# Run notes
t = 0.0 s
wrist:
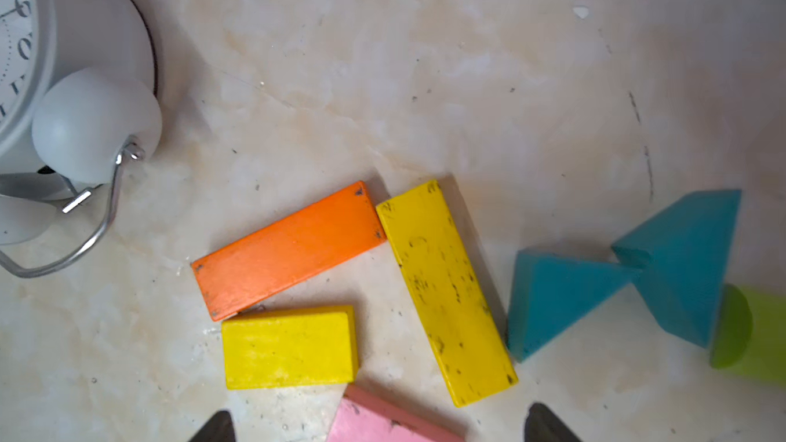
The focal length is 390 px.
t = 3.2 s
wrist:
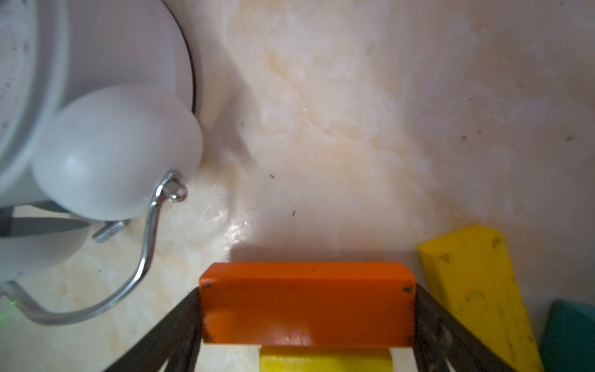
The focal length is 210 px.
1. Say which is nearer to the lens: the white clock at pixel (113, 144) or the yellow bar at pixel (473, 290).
The white clock.
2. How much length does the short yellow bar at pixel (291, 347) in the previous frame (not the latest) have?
6.3 centimetres.
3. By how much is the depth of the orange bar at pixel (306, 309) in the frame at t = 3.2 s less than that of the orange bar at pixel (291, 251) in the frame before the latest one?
9.5 centimetres.
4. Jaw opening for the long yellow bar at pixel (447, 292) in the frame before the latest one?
2.9 centimetres.
